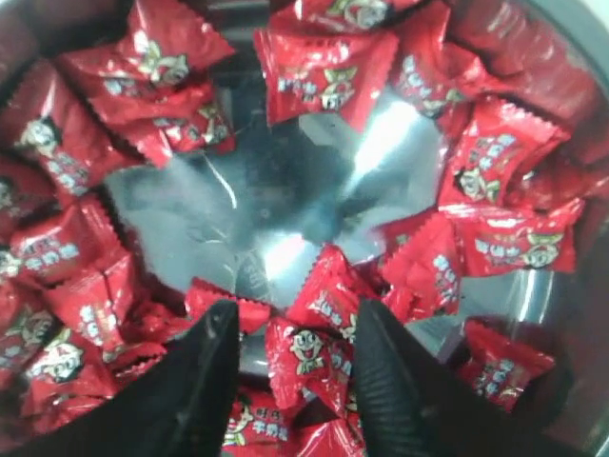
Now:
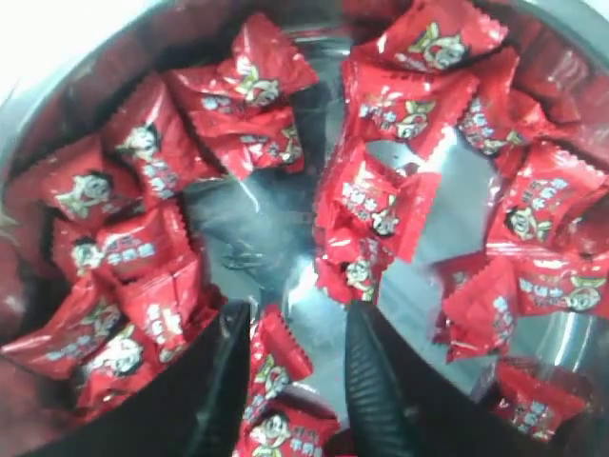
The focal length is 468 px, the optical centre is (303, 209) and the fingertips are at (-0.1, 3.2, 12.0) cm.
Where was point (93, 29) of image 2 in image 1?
out of view
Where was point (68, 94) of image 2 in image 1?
out of view
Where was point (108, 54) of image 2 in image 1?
out of view
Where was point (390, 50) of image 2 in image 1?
[308, 15]
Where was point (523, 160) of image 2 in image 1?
[469, 118]
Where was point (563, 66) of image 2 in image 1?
[499, 15]
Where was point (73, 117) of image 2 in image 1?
out of view
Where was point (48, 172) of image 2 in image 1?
out of view
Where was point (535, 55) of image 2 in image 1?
[467, 6]
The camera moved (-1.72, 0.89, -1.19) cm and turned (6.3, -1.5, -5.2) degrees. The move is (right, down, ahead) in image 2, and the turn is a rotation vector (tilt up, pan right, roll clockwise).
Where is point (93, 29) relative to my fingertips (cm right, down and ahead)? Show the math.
Match in image 1: out of view, so can't triangulate
Depth ≈ 12.2 cm
Right of the camera = (x - centre x) × depth / focal length = (93 - 303) × 12.2 / 468 = -5.5 cm
Down from the camera = (y - centre y) × depth / focal length = (29 - 209) × 12.2 / 468 = -4.7 cm
From the fingertips = (right, down, depth) - fingertips = (-5.5, -4.7, 12.2) - (-0.1, 3.2, 12.0) = (-5.4, -7.9, 0.2) cm
Is that point where the fingertips would close? no
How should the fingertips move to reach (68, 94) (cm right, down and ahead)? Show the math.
Match in image 1: out of view, so can't triangulate
Depth ≈ 13.1 cm
Right of the camera = (x - centre x) × depth / focal length = (68 - 303) × 13.1 / 468 = -6.6 cm
Down from the camera = (y - centre y) × depth / focal length = (94 - 209) × 13.1 / 468 = -3.2 cm
From the fingertips = (right, down, depth) - fingertips = (-6.6, -3.2, 13.1) - (-0.1, 3.2, 12.0) = (-6.5, -6.4, 1.1) cm
Is that point where the fingertips would close? no
